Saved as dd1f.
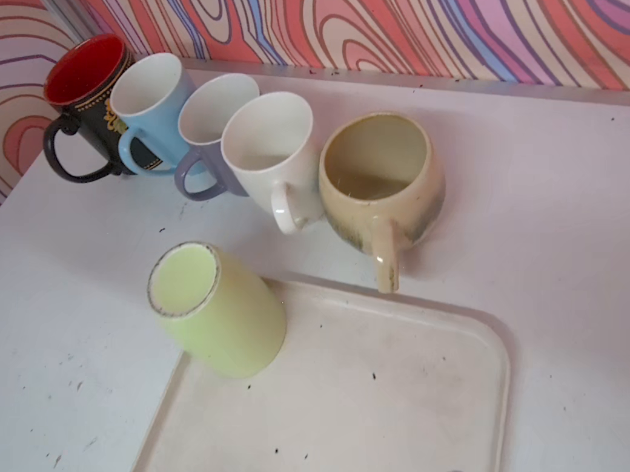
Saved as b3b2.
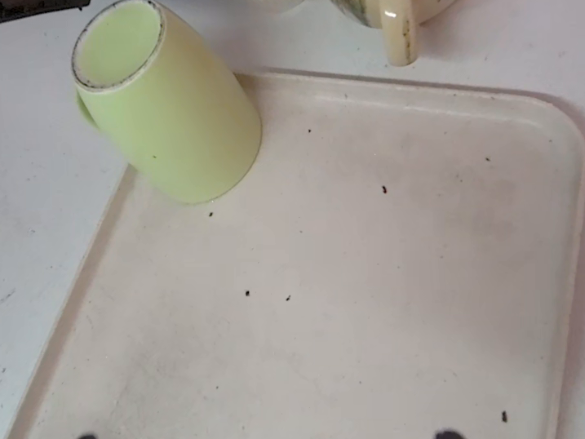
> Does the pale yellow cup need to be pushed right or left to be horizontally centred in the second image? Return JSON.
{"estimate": "right"}
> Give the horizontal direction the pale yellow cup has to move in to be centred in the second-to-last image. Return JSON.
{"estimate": "right"}
